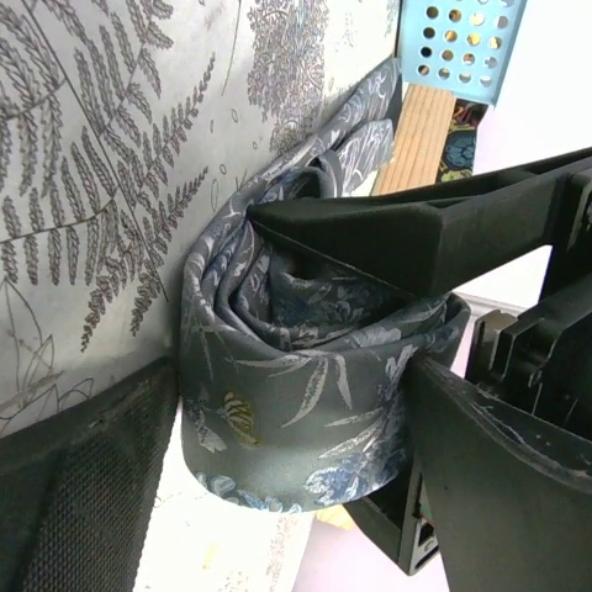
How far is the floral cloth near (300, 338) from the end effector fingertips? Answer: 1.2 cm
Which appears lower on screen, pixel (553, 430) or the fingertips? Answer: pixel (553, 430)
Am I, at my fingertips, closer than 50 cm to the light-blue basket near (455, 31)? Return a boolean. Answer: true
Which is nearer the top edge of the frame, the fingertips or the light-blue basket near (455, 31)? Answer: the light-blue basket near (455, 31)
